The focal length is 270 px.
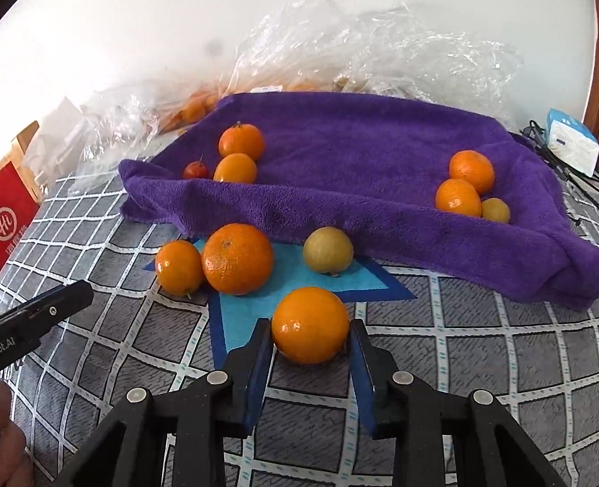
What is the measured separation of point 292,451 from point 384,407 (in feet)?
0.18

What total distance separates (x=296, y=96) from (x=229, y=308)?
264 mm

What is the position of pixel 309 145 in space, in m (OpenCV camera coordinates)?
(0.009, -0.096, 0.254)

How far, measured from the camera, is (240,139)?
0.22 meters

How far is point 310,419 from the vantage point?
0.10m

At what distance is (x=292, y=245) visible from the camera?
0.17 meters

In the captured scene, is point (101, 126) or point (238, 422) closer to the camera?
point (238, 422)

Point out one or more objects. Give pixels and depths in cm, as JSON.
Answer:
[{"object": "purple towel", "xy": [348, 169], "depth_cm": 21.8}, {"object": "loose orange", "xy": [310, 324], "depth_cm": 10.2}]

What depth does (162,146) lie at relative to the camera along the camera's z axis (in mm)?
324

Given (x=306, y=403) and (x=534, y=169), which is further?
(x=534, y=169)

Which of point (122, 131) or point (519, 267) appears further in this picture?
point (122, 131)

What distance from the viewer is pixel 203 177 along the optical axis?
216mm

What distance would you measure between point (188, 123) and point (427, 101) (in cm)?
34.9

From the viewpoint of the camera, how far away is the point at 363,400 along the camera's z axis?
0.07m

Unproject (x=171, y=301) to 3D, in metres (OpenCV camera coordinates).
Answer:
(-0.079, 0.035, 0.151)

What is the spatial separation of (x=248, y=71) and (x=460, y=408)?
449 millimetres

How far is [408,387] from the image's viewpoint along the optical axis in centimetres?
6.7

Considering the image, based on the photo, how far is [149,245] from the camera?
189 mm
